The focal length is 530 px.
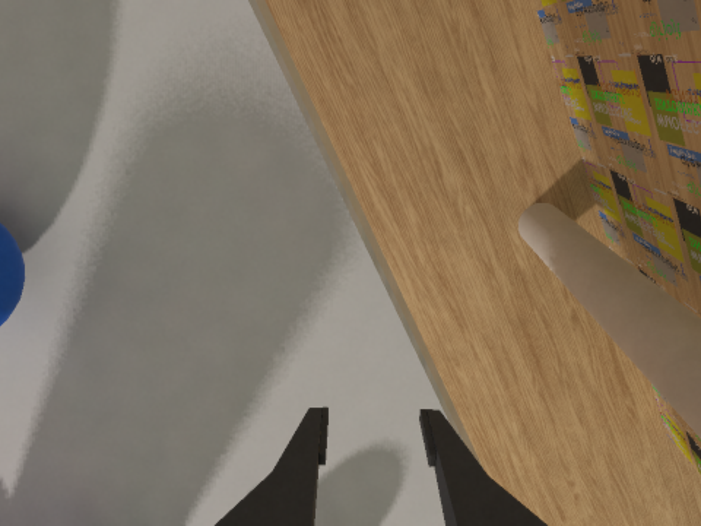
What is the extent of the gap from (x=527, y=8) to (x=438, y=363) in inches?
29.47

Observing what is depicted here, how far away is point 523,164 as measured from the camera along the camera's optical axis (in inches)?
41.21

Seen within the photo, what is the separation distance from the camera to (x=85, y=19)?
7.23 inches

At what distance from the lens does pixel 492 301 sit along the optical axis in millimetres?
1156

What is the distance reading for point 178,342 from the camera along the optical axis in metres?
0.23

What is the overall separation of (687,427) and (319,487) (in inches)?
44.30

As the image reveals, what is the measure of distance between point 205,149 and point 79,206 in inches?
2.24

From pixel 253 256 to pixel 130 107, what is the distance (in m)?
0.07

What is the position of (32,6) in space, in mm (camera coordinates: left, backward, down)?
(110, -182, -89)

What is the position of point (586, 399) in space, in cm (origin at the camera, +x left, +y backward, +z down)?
(-55.6, -124.0, 32.2)

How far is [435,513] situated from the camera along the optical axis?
0.26 metres

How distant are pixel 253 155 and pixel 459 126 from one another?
2.921ft

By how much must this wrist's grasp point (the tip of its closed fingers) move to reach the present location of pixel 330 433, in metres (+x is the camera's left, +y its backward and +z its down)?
(0.017, -0.071, 0.030)

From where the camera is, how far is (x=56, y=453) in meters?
0.25

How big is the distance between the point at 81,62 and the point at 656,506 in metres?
1.61

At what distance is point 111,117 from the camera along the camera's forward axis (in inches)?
7.69

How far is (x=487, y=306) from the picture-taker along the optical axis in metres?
1.16

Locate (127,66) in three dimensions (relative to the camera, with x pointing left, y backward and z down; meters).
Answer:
(0.080, -0.189, -0.071)

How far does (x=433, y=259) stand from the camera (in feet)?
3.69
